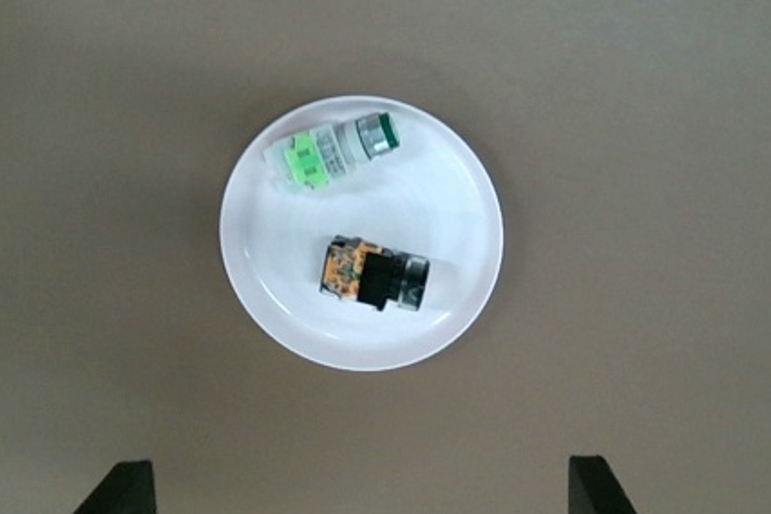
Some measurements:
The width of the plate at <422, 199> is 7 in.
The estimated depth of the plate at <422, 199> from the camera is 18 in.
